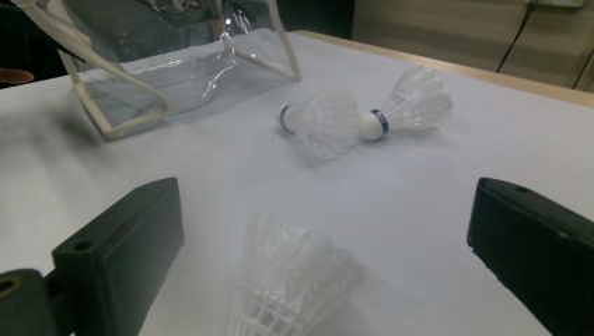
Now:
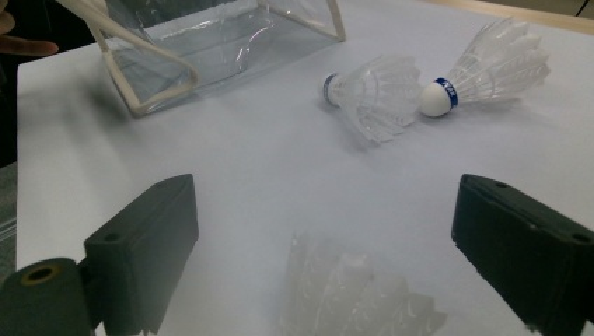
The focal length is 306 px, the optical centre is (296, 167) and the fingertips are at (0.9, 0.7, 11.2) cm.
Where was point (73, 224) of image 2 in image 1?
[44, 233]
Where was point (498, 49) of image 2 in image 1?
[415, 88]
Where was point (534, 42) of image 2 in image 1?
[439, 83]
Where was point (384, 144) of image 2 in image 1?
[330, 162]
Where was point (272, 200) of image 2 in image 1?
[235, 207]
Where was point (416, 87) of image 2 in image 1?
[356, 116]
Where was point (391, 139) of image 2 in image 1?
[336, 157]
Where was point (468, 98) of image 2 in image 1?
[397, 126]
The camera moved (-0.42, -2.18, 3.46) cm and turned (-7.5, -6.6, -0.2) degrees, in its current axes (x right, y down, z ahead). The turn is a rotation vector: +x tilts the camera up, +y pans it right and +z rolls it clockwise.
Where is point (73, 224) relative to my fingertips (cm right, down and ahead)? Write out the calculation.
Same point in image 1: (44, 233)
Lens distortion: small
With the camera's turn undone = (44, 233) rotated by (7.5, 6.6, 0.2) degrees = (102, 188)
Shift in y = 188 - 224 = -36 px
Pixels from centre = 188 - 167 = 21 px
Depth = (focal length × move down - pixels from centre × move ahead) / shift = (306 × (-2.18) - 21 × 3.46) / (-36) = (-667.08 - 72.66) / (-36) = -739.74 / (-36) = 20.5 cm
Right of the camera ≈ -15.1 cm
Down from the camera ≈ 3.9 cm
Offset = (right, down, depth) - fingertips = (-15.1, 3.9, 20.5) - (0.9, 0.7, 11.2) = (-16.0, 3.2, 9.3) cm
Would the fingertips close on that exact spot? no
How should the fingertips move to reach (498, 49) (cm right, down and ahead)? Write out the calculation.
Same point in image 1: (415, 88)
Lens distortion: small
With the camera's turn undone = (415, 88) rotated by (7.5, 6.6, 0.2) degrees = (465, 38)
Shift in x = 465 - 498 = -33 px
Pixels from centre = 465 - 296 = 169 px
Depth = (focal length × move right - pixels from centre × move ahead) / shift = (306 × (-0.42) - 169 × 3.46) / (-33) = (-128.52 - 584.74) / (-33) = -713.26 / (-33) = 21.6 cm
Right of the camera ≈ 14.4 cm
Down from the camera ≈ -8.4 cm
Offset = (right, down, depth) - fingertips = (14.4, -8.4, 21.6) - (0.9, 0.7, 11.2) = (13.5, -9.1, 10.4) cm
Would the fingertips close on that exact spot? no
